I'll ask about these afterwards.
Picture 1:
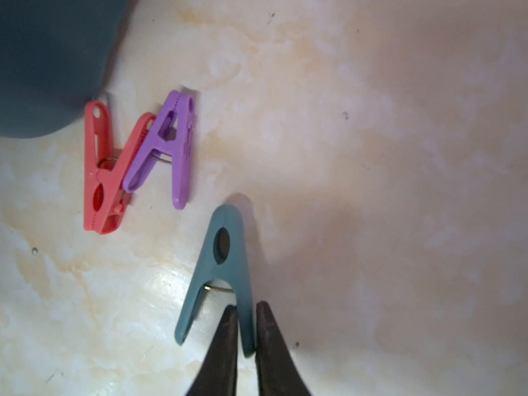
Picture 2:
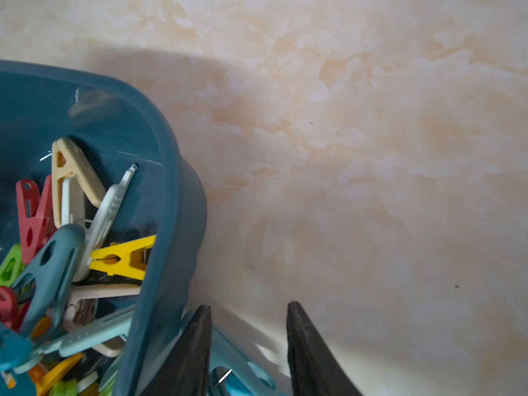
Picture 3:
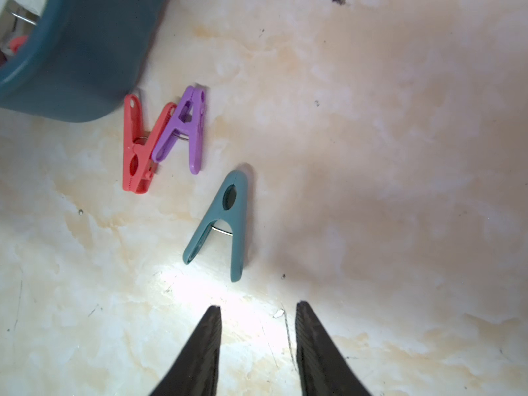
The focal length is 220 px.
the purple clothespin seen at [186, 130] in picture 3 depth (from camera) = 0.131 meters.
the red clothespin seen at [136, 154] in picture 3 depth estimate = 0.134 meters.
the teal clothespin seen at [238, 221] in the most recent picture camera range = 0.126 meters.
